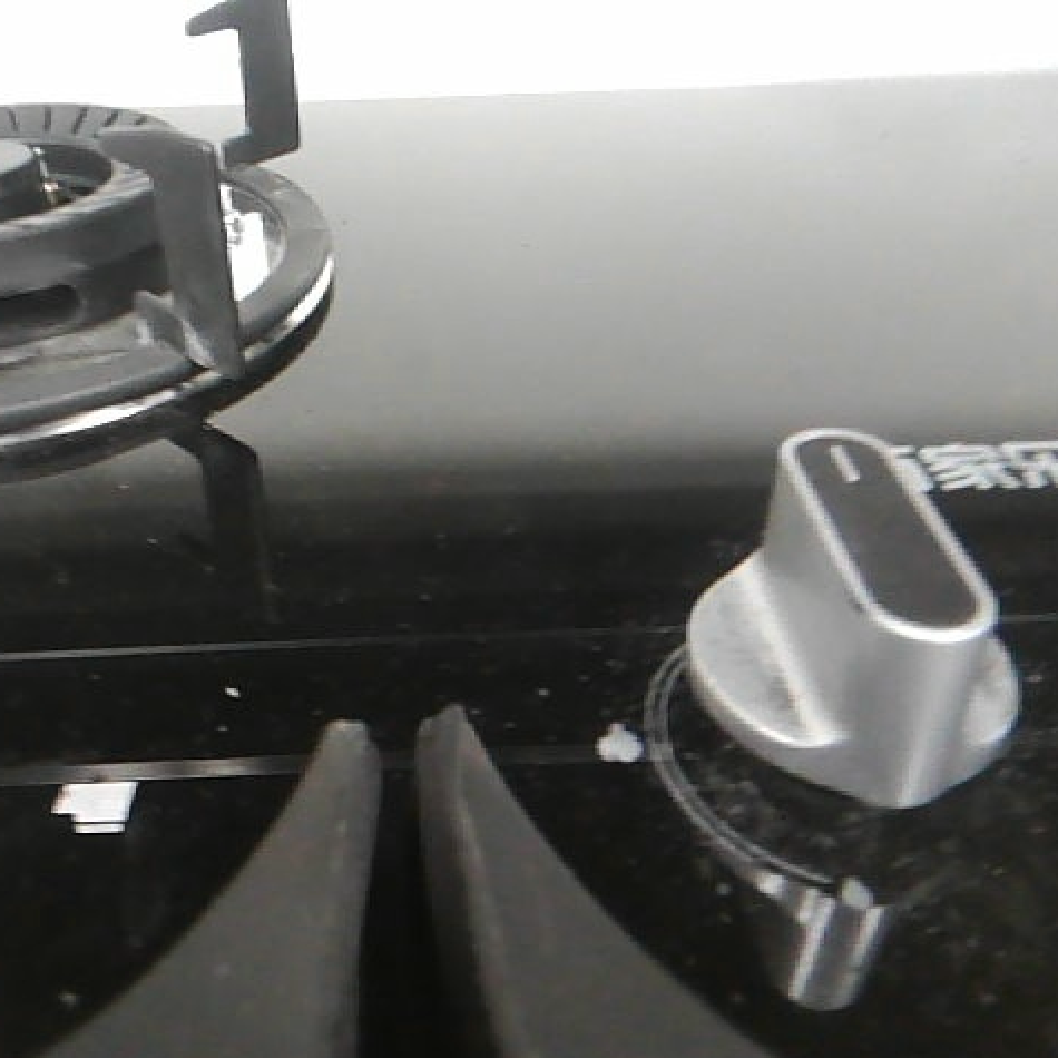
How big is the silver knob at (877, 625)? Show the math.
True size ≈ 3.8 cm
Endpoints: (796, 775), (938, 513)
Apparent size = √((938 − 796)² + (775 − 513)²) = 298 px
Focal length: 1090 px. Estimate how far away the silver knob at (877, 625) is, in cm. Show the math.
Distance = focal length × true size ÷ apparent size = 1090 × 3.8 ÷ 298 = 13.9 cm
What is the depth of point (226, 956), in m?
0.07
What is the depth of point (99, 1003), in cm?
13.2
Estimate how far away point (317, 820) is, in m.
0.09
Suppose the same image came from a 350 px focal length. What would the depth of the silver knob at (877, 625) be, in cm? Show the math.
Distance = focal length × true size ÷ apparent size = 350 × 3.8 ÷ 298 = 4.5 cm
